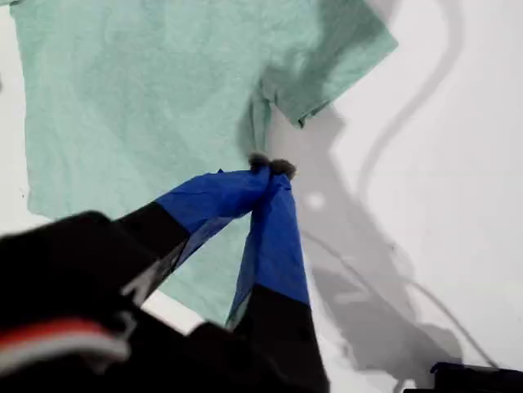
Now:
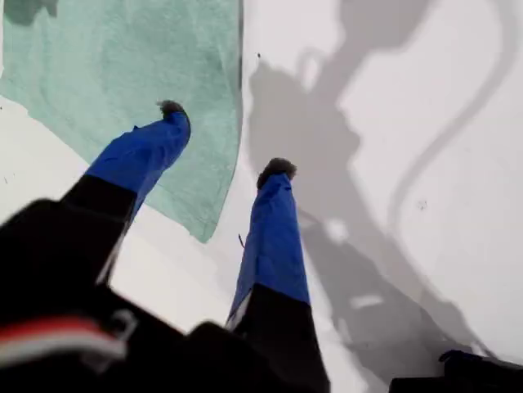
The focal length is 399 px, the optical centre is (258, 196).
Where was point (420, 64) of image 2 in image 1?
[366, 127]
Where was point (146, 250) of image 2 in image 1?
[164, 304]
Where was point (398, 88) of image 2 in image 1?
[353, 147]
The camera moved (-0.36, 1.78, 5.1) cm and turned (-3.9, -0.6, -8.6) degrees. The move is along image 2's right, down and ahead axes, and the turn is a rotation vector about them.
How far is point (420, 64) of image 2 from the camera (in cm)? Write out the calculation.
Match in image 1: (366, 127)
Lens distortion: small
Corrected for the turn = (366, 127) rotated by (3.9, 0.6, 8.6) degrees = (383, 116)
Parallax in y = 116 − 64 = 52 px
Pixels from centre = 116 − 196 = -80 px
Depth = (focal length × move down − pixels from centre × move ahead) / parallax = (399 × 1.78 − (-80) × 5.1) / 52 = (710.22 − (-408)) / 52 = 1118.22 / 52 = 21.5 cm
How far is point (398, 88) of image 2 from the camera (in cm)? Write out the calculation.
Match in image 1: (353, 147)
Lens distortion: small
Corrected for the turn = (353, 147) rotated by (3.9, 0.6, 8.6) degrees = (367, 134)
Parallax in y = 134 − 88 = 46 px
Pixels from centre = 134 − 196 = -62 px
Depth = (focal length × move down − pixels from centre × move ahead) / parallax = (399 × 1.78 − (-62) × 5.1) / 46 = (710.22 − (-316.2)) / 46 = 1026.42 / 46 = 22.3 cm
